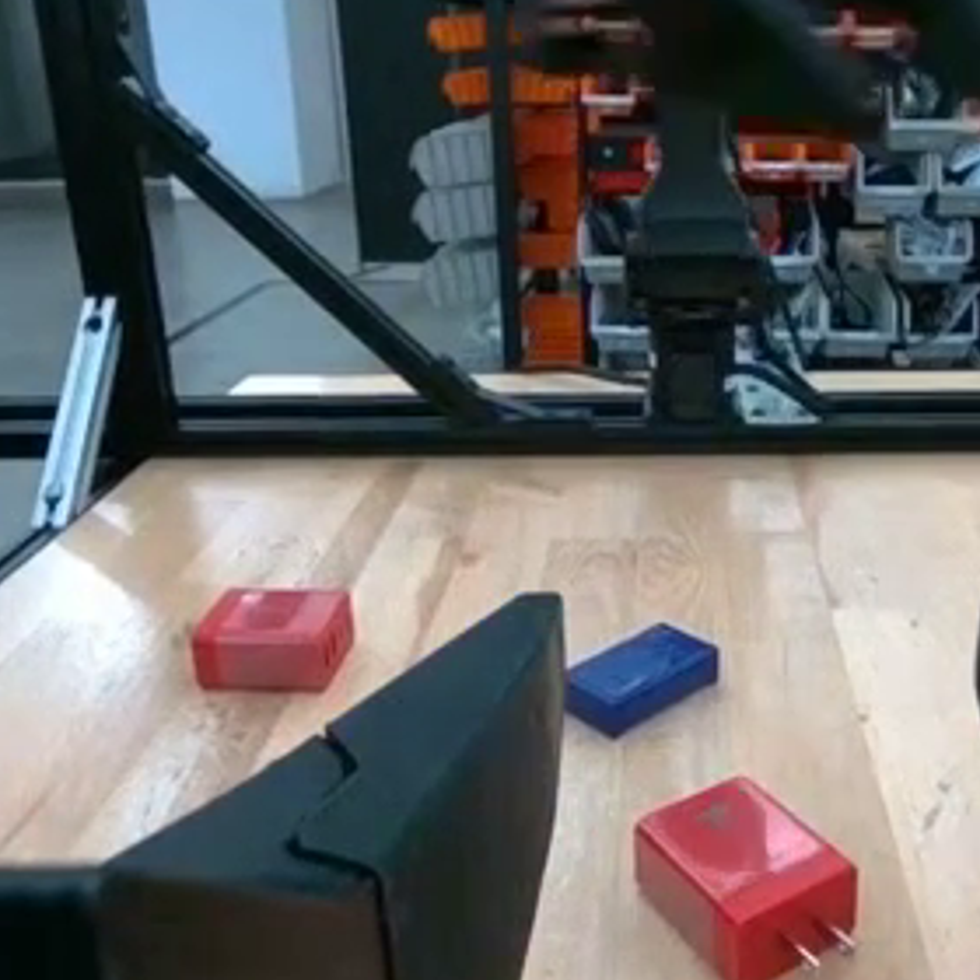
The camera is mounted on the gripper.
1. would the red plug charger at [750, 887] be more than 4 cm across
Yes.
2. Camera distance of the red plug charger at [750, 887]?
12.8 in, roughly.
